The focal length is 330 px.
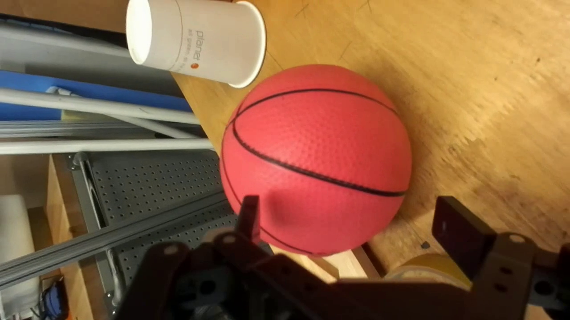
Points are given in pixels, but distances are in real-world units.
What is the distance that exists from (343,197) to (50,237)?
4.036ft

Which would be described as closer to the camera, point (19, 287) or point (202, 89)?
point (202, 89)

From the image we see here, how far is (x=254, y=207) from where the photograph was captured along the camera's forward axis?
141mm

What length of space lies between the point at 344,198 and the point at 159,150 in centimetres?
101.2

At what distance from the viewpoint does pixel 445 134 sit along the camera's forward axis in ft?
0.68

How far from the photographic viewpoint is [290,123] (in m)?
0.16

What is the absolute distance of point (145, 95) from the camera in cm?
113.6

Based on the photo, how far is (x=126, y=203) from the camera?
90.1cm

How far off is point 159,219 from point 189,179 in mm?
243

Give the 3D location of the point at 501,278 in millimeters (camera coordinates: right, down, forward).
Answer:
(58, 32, 88)

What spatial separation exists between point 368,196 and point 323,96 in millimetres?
55

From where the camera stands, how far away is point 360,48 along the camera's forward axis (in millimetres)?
247

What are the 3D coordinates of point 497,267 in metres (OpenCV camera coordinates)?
(0.060, 0.030, 0.093)

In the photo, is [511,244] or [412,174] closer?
[511,244]

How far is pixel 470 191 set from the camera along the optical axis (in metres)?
0.20

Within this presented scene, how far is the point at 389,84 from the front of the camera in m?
0.23

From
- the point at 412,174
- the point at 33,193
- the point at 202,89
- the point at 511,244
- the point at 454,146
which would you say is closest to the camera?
the point at 511,244

